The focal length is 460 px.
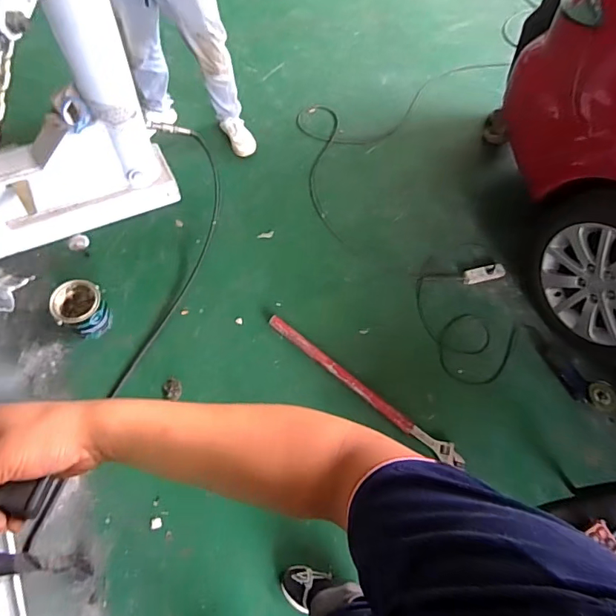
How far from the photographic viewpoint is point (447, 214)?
1925 mm

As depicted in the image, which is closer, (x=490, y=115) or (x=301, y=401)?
(x=301, y=401)

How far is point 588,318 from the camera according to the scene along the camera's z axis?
1617mm

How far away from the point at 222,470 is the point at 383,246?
1570mm

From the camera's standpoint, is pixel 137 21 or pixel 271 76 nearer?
pixel 137 21

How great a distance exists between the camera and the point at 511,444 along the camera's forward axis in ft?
5.043

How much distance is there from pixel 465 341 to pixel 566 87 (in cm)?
90.6

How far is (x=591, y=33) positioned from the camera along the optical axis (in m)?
1.405

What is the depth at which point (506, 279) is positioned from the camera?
1902 millimetres

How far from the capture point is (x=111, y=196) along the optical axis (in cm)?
144.8

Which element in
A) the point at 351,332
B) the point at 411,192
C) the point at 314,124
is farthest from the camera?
the point at 314,124

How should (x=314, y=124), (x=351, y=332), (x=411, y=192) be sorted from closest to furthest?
(x=351, y=332), (x=411, y=192), (x=314, y=124)

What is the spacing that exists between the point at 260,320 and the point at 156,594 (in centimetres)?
90.5

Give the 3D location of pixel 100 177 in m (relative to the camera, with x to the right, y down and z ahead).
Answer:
(-0.624, -0.392, 1.375)

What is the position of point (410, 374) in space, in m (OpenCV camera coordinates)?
(0.374, 0.242, 1.664)

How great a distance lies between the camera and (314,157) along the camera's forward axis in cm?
209.5

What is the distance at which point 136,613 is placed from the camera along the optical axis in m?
1.290

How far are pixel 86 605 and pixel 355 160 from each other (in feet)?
6.212

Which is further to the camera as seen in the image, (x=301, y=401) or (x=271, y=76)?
(x=271, y=76)

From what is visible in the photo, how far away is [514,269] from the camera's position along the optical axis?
1.918 metres

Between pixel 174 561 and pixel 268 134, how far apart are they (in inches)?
69.22

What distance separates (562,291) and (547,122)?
60.8 centimetres

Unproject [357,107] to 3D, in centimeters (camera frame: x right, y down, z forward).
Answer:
(24.5, -99.4, 227.1)
